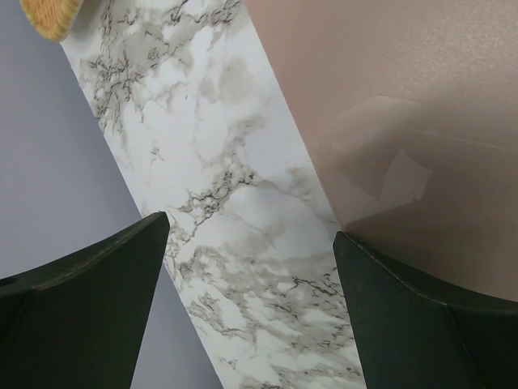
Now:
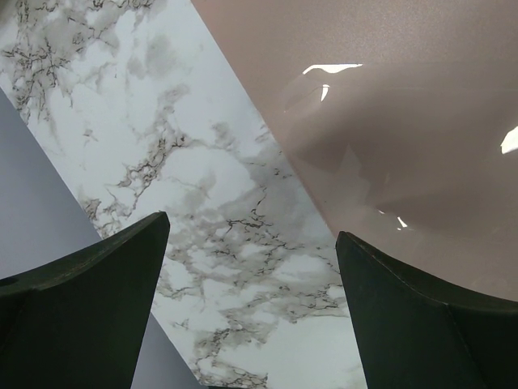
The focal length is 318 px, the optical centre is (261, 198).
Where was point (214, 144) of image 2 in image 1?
[288, 190]
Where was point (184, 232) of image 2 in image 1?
[242, 275]
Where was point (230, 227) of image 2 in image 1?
[295, 284]
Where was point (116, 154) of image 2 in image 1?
[180, 178]
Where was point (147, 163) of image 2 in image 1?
[210, 194]
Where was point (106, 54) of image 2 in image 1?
[179, 73]
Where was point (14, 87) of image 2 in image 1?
[95, 97]
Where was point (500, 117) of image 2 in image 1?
out of view
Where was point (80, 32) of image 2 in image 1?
[156, 47]
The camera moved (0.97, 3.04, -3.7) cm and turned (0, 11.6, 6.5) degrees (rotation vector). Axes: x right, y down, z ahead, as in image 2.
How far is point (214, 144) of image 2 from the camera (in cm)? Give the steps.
In image 1: (288, 190)
Lens distortion: small
With the camera's turn undone = (288, 190) rotated by (0, -11.6, -6.5) degrees = (222, 191)
Shift in y = 191 − 144 = 47 px
Pixels from centre = 191 − 198 = -7 px
Depth = (focal length × move down − pixels from centre × move ahead) / shift = (318 × 3.04 − (-7) × (-3.7)) / 47 = (966.72 − 25.9) / 47 = 940.82 / 47 = 20.0 cm
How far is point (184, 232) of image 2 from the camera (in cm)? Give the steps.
In image 1: (242, 275)
Lens distortion: small
With the camera's turn undone = (242, 275) rotated by (0, -11.6, -6.5) degrees = (185, 283)
Shift in y = 283 − 232 = 51 px
Pixels from centre = 283 − 198 = 85 px
Depth = (focal length × move down − pixels from centre × move ahead) / shift = (318 × 3.04 − 85 × (-3.7)) / 51 = (966.72 − (-314.5)) / 51 = 1281.22 / 51 = 25.1 cm
